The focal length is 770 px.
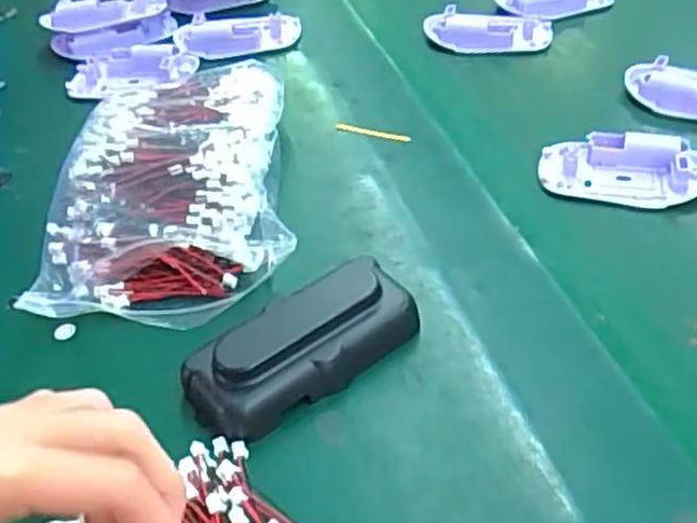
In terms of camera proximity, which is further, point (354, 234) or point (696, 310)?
point (354, 234)

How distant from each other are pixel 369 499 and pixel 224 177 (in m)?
0.198

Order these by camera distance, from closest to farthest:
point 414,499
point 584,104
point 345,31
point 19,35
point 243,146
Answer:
point 414,499 → point 243,146 → point 584,104 → point 345,31 → point 19,35

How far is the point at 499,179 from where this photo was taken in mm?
454

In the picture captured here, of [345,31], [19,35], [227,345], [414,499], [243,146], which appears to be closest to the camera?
[414,499]

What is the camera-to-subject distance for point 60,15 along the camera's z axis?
23.74 inches

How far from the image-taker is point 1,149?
1.772 ft

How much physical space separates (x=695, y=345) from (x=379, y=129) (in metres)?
0.238

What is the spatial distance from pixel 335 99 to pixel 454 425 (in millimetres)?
279

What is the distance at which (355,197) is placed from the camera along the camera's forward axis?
44.8 cm

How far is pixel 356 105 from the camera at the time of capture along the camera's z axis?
1.713ft

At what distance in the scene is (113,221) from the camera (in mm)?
405

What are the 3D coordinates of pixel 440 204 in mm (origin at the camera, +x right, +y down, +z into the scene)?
(52, -32, 430)

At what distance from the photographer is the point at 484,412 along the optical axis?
327mm

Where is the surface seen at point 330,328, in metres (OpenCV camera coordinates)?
(-0.008, 0.030, 0.341)

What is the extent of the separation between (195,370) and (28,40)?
44.1 cm

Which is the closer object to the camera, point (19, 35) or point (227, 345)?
point (227, 345)

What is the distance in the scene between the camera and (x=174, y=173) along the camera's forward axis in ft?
1.392

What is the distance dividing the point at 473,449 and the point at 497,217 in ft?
0.496

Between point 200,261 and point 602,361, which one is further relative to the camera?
point 200,261

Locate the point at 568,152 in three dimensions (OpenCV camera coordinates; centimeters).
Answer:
(13.1, -6.5, 45.7)

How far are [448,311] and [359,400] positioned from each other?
6.5cm

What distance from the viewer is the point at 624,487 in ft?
0.962
